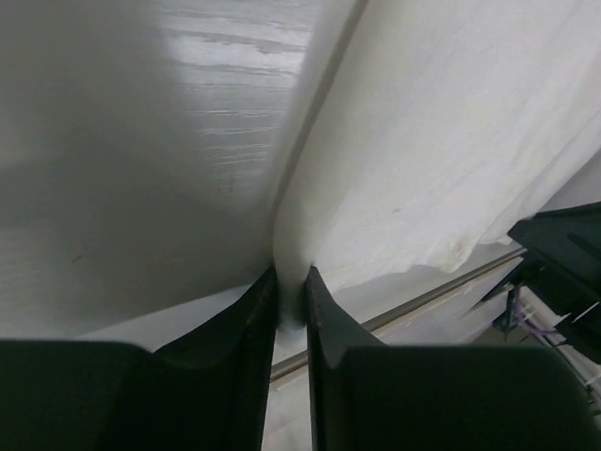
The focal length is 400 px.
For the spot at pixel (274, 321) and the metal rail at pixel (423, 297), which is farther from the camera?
the metal rail at pixel (423, 297)
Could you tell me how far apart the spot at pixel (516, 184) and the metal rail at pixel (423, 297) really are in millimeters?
124 mm
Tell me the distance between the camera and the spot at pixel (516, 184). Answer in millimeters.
218 mm
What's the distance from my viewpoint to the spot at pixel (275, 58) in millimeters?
79 mm
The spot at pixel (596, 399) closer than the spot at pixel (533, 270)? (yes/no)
no
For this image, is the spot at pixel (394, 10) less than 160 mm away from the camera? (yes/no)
yes
